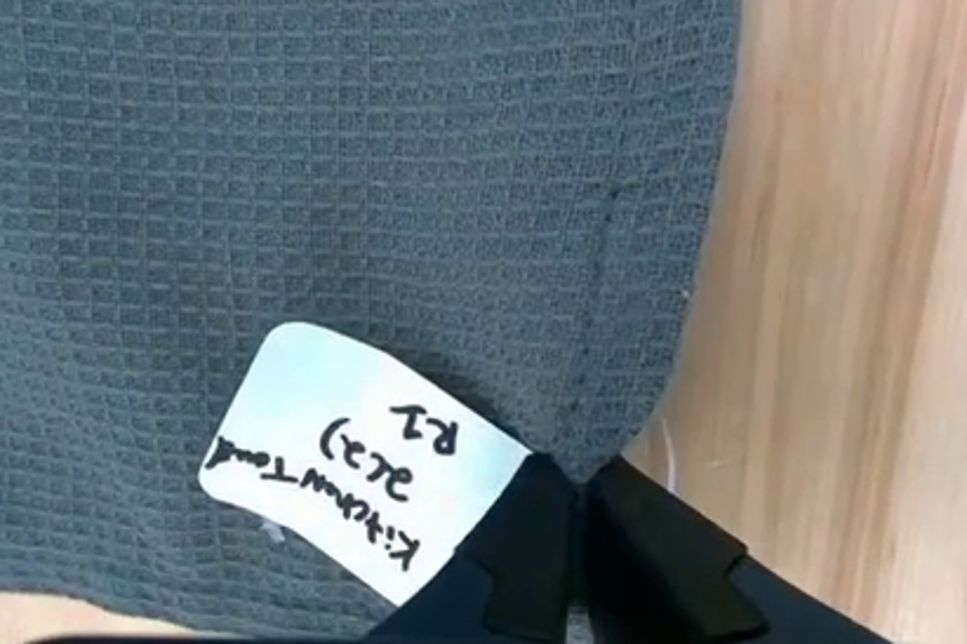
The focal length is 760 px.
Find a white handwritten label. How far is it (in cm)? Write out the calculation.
Pixel: (354, 475)
Opposite edges: (311, 542), (412, 370)
Span in pixels = √((412 − 311)² + (542 − 370)²) = 199 px
True span ≈ 3.2 cm
Depth = focal length × true span / span in pixels = 760 × 3.2 / 199 = 12.2 cm
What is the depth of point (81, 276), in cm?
11.9
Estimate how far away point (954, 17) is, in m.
0.098
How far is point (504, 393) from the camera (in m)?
0.112
